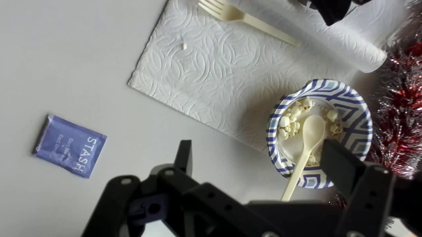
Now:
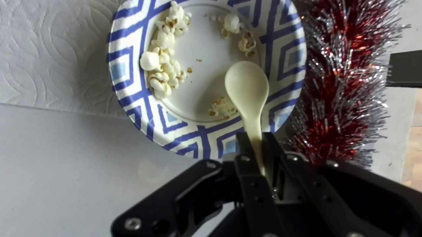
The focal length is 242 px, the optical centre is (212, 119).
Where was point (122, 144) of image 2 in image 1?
[249, 163]
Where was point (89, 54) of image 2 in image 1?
[253, 110]
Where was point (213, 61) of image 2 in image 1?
[316, 133]
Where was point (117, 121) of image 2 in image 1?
[252, 150]
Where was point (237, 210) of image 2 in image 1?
on the gripper
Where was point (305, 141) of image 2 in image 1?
hidden
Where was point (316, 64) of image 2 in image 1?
[375, 155]
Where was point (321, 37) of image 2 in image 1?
[382, 141]
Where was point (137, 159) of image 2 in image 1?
[253, 174]
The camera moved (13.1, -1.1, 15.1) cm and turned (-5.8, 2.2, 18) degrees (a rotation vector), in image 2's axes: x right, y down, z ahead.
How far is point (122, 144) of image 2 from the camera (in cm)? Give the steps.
Same point in image 1: (249, 163)
Lens distortion: small
Corrected for the turn = (249, 163) rotated by (5.8, -2.2, -18) degrees = (247, 126)
Shift in x = 247 - 122 = 125 px
Pixels from centre = 247 - 212 = 35 px
Depth = (focal length · move right - pixels from centre · move ahead) / shift = (242 · 13.1 - 35 · 15.1) / 125 = (3170.2 - 528.5) / 125 = 2641.7 / 125 = 21.1 cm
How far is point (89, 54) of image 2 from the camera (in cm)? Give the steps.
Same point in image 1: (253, 110)
Lens distortion: small
Corrected for the turn = (253, 110) rotated by (5.8, -2.2, -18) degrees = (235, 75)
Shift in x = 235 - 89 = 146 px
Pixels from centre = 235 - 212 = 23 px
Depth = (focal length · move right - pixels from centre · move ahead) / shift = (242 · 13.1 - 23 · 15.1) / 146 = (3170.2 - 347.3) / 146 = 2822.9 / 146 = 19.3 cm
